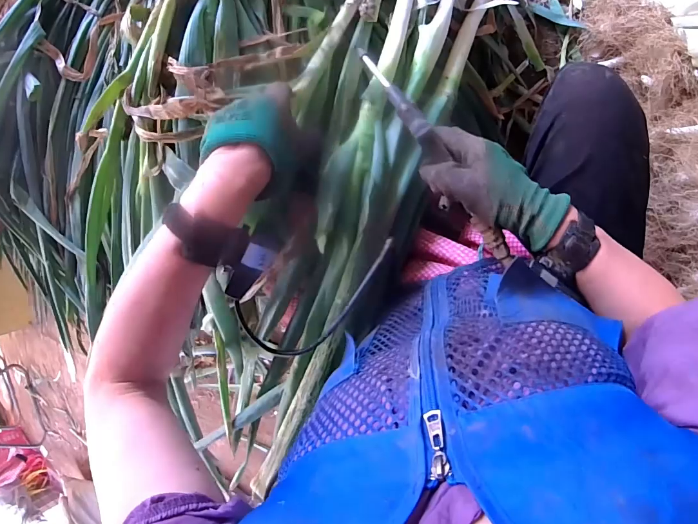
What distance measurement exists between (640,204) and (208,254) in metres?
0.474

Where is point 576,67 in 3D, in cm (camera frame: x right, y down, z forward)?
(27.0, -22.4, 37.0)

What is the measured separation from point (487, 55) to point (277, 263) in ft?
2.155

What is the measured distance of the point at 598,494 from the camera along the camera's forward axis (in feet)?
0.442

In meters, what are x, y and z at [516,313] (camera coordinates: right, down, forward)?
(0.118, 0.037, 0.262)

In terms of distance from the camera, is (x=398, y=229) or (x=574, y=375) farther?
(x=398, y=229)

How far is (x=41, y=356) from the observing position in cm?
171.6

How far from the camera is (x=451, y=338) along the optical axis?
26.5cm

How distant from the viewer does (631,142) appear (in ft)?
1.145

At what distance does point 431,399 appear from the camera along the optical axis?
223mm

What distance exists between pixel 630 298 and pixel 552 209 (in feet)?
0.378

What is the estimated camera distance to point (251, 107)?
0.329m

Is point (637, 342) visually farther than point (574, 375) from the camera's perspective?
Yes

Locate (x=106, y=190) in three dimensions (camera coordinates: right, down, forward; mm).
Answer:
(-328, -92, 458)

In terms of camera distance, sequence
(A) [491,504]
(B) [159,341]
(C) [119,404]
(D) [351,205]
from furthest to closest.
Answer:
(D) [351,205]
(B) [159,341]
(C) [119,404]
(A) [491,504]

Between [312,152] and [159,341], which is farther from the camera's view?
[312,152]

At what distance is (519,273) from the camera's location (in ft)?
0.989

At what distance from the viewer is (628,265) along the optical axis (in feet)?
0.997

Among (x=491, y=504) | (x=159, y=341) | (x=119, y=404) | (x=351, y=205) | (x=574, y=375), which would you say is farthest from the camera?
(x=351, y=205)

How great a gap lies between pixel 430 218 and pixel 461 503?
41.1 cm

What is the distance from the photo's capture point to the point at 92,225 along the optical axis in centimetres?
45.5

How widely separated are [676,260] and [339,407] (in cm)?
69.1

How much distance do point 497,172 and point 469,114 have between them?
0.290 meters
